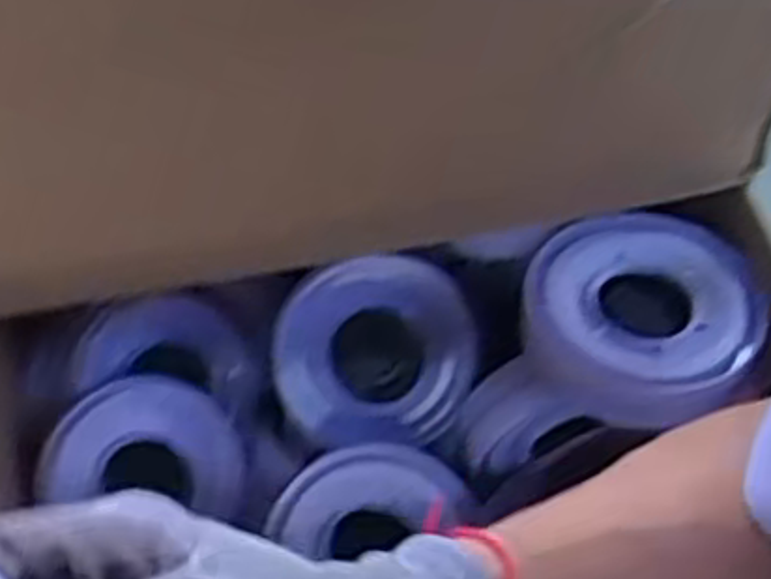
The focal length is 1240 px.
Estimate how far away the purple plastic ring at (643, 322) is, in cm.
72.7
